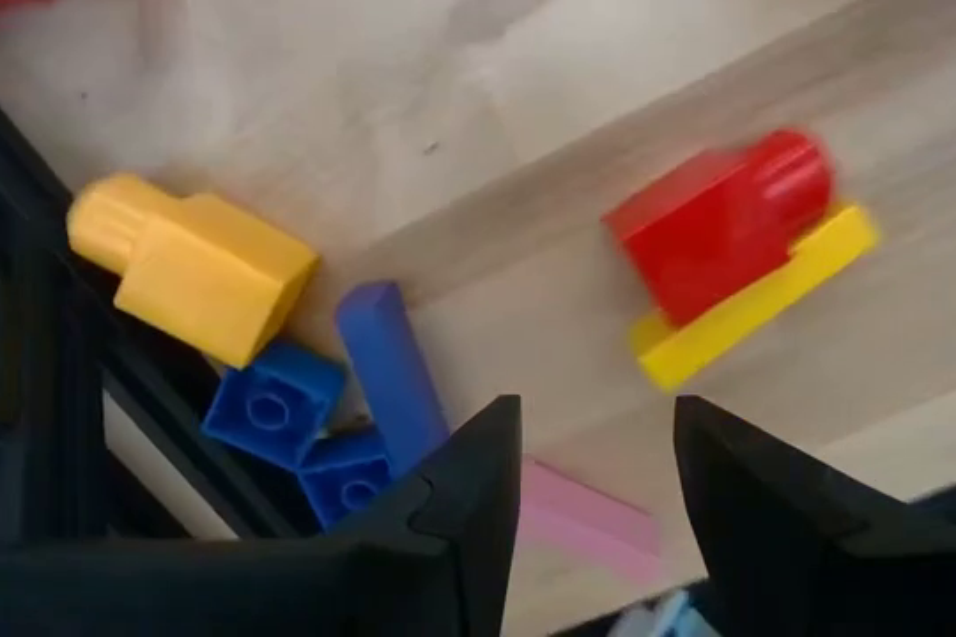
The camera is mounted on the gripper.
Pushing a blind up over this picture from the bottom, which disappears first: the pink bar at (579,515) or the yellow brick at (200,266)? the pink bar
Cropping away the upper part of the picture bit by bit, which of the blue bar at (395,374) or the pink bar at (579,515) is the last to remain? the pink bar
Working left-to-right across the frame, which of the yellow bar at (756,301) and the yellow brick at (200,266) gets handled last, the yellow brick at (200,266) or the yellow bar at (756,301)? the yellow bar
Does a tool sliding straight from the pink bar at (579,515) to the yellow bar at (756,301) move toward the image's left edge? no
